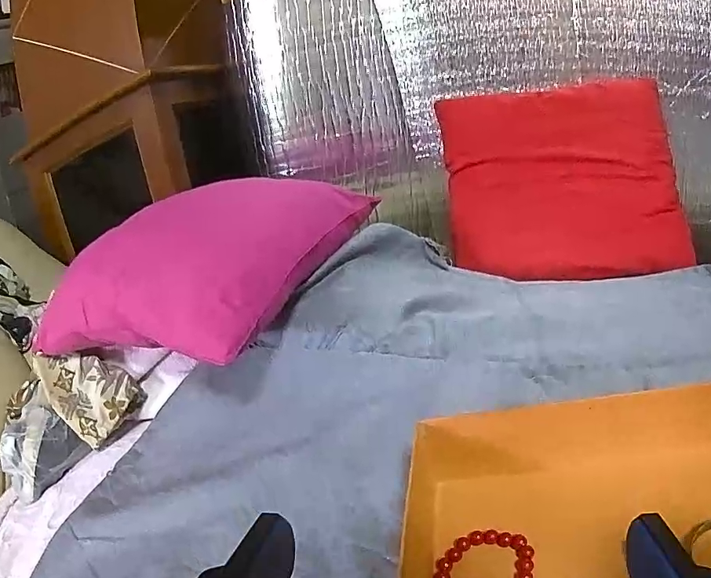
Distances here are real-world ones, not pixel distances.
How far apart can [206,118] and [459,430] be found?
0.87 m

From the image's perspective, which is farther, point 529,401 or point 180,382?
point 180,382

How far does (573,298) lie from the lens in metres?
0.55

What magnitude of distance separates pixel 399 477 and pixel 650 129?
2.435ft

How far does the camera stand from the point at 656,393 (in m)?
0.27

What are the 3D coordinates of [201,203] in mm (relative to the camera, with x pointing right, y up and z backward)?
(-206, 118, -614)

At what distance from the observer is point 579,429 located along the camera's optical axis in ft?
0.95

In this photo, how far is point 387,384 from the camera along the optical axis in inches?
18.45

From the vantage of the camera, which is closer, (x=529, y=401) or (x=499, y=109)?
(x=529, y=401)

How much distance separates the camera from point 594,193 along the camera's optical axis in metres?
0.70

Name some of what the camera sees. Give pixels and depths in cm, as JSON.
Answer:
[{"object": "pink pillow", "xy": [197, 267], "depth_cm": 48.0}, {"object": "red pillow", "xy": [562, 181], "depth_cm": 72.5}]

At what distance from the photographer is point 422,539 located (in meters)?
0.26

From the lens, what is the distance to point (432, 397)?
438mm

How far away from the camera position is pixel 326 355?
1.732 feet

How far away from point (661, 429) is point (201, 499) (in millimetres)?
381

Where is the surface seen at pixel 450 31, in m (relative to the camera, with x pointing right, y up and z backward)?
(0.148, 0.494, -0.810)

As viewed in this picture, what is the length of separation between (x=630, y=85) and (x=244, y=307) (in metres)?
0.77
